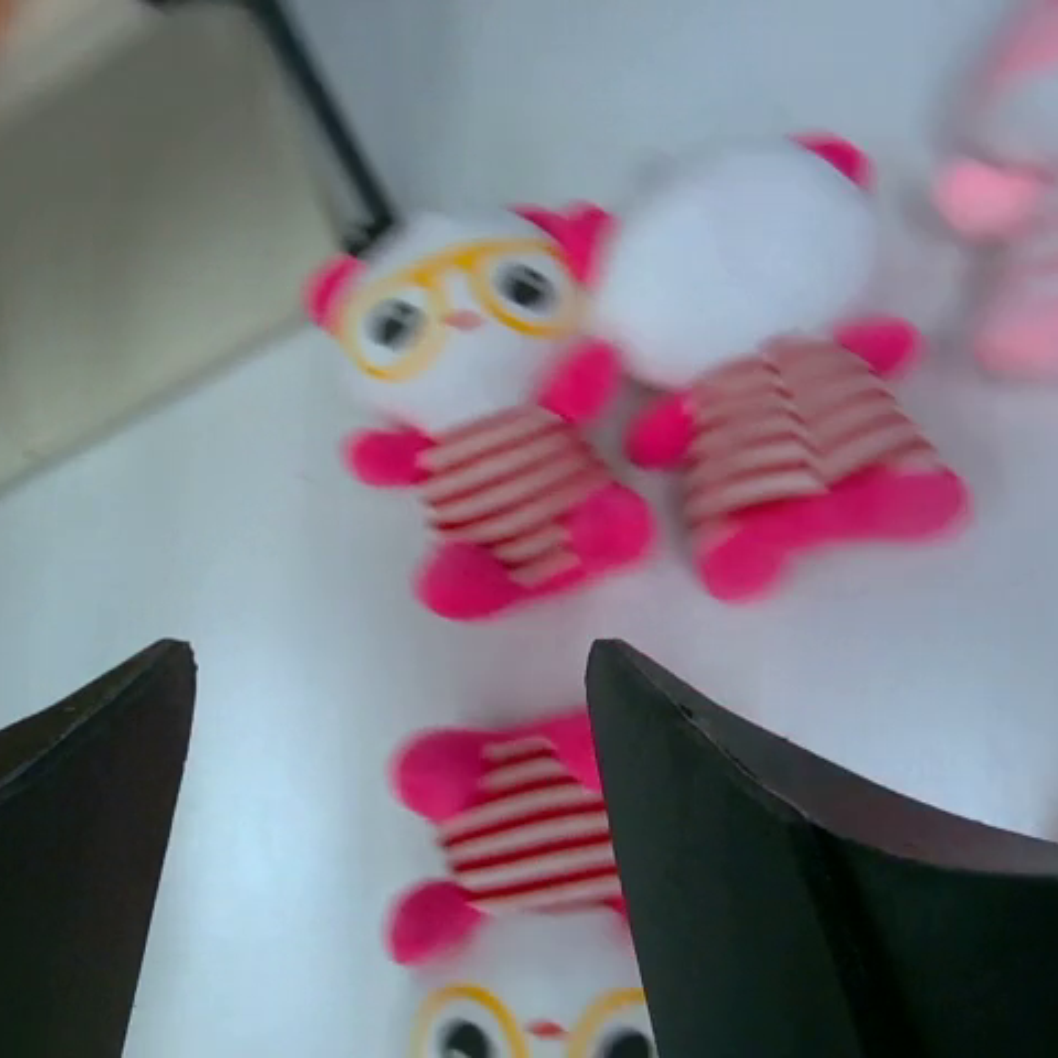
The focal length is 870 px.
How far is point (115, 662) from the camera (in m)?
0.506
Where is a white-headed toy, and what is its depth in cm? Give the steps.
Location: (741, 258)
Edges: (704, 156), (817, 546)
Size in the image = √((817 − 704)² + (546 − 156)²) = 406 px
True size ≈ 17.0 cm
Distance = focal length × true size / size in the image = 870 × 17.0 / 406 = 36.4 cm
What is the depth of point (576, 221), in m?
0.397
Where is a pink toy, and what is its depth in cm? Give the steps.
Location: (510, 799)
Edges: (470, 731), (503, 911)
Size in the image = √((503 − 470)² + (911 − 731)²) = 183 px
True size ≈ 7.3 cm
Distance = focal length × true size / size in the image = 870 × 7.3 / 183 = 34.7 cm
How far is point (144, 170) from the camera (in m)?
0.534
